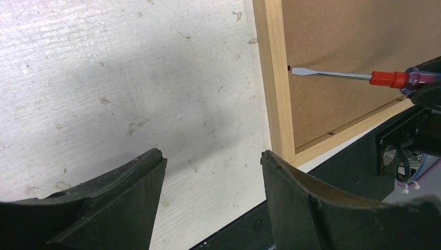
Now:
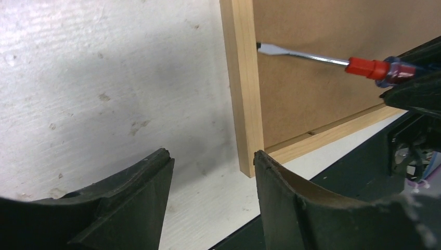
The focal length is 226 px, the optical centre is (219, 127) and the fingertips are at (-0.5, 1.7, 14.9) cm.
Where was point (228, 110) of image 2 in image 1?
[218, 112]
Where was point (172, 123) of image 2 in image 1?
[166, 124]
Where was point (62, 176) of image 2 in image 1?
[66, 170]
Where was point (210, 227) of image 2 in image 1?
[202, 221]
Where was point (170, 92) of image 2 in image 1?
[164, 97]
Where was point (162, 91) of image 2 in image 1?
[157, 95]
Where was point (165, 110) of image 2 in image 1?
[159, 112]
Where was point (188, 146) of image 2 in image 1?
[181, 145]
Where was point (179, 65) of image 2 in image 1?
[172, 72]
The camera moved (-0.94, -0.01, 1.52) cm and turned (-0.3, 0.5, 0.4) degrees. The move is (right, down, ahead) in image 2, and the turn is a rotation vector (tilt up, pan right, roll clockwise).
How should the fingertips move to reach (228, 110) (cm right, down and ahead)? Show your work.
Same point in image 1: (218, 112)
Lens distortion: small
Without the rotation = (218, 112) rotated by (0.3, -0.5, -0.4) degrees = (216, 111)
Parallax in x = 216 - 228 = -12 px
Pixels from centre = 216 - 219 = -3 px
Depth = (focal length × move right - pixels from centre × move ahead) / parallax = (226 × (-0.94) - (-3) × 1.52) / (-12) = (-212.44 - (-4.56)) / (-12) = -207.88 / (-12) = 17.3 cm
Right of the camera = (x - centre x) × depth / focal length = (228 - 219) × 17.3 / 226 = 0.7 cm
Down from the camera = (y - centre y) × depth / focal length = (110 - 127) × 17.3 / 226 = -1.3 cm
Offset = (right, down, depth) - fingertips = (0.7, -1.3, 17.3) - (-0.5, 1.7, 14.9) = (1.2, -3.0, 2.4) cm
Is that point where the fingertips would close? no
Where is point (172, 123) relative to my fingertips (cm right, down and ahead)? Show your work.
Same point in image 1: (166, 124)
Lens distortion: small
Without the rotation = (166, 124) rotated by (0.3, -0.5, -0.4) degrees = (164, 123)
Parallax in x = 164 - 172 = -8 px, too small to triangulate
Depth ≈ 15.2 cm
Right of the camera = (x - centre x) × depth / focal length = (172 - 219) × 15.2 / 226 = -3.2 cm
Down from the camera = (y - centre y) × depth / focal length = (123 - 127) × 15.2 / 226 = -0.3 cm
Offset = (right, down, depth) - fingertips = (-3.2, -0.3, 15.2) - (-0.5, 1.7, 14.9) = (-2.7, -2.0, 0.3) cm
Is that point where the fingertips would close? no
